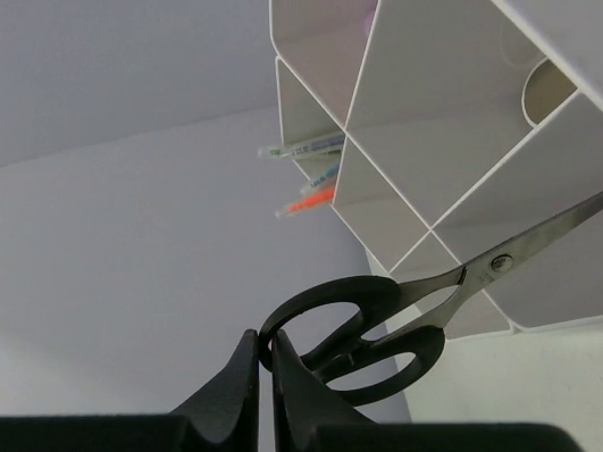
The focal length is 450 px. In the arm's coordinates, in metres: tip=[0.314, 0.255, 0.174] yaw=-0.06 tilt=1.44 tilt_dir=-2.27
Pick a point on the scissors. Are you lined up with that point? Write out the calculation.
Scissors: at (344, 352)
Spot straight below the gripper: (461, 292)
Error right in the picture ≈ 0.011 m (measured in the arm's xy plane; from this camera angle, the point appears left of the landing spot)
Error up in the picture ≈ 0.004 m
Picture right, in the arm's axes = (cos(yaw), sin(yaw)) = (cos(-0.06), sin(-0.06)) = (0.998, -0.060)
Picture up, in the arm's axes = (-sin(yaw), cos(yaw)) = (0.060, 0.998)
Move = error right × picture right + error up × picture up = 0.011 × (0.998, -0.060) + 0.004 × (0.060, 0.998) = (0.011, 0.003) m
Goal = tip + move = (0.314, 0.255) + (0.011, 0.003) = (0.325, 0.258) m
Distance to move = √(0.011² + 0.003²) = 0.011 m
Lined up (within 0.02 m)? 0.011 < 0.02, so yes
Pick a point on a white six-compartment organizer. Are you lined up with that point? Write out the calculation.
White six-compartment organizer: at (447, 173)
Spot straight below the gripper: (461, 292)
Error right in the picture ≈ -0.036 m
Error up in the picture ≈ -0.043 m (measured in the arm's xy plane; from this camera angle, the point appears above the landing spot)
Picture right, in the arm's axes = (cos(yaw), sin(yaw)) = (cos(-0.06), sin(-0.06)) = (0.998, -0.060)
Picture up, in the arm's axes = (-sin(yaw), cos(yaw)) = (0.060, 0.998)
Move = error right × picture right + error up × picture up = -0.036 × (0.998, -0.060) + (-0.043) × (0.060, 0.998) = (-0.039, -0.041) m
Goal = tip + move = (0.314, 0.255) + (-0.039, -0.041) = (0.275, 0.214) m
Distance to move = √((-0.039)² + (-0.041)²) = 0.057 m
Lined up (within 0.02 m)? 0.057 ≥ 0.02, so no
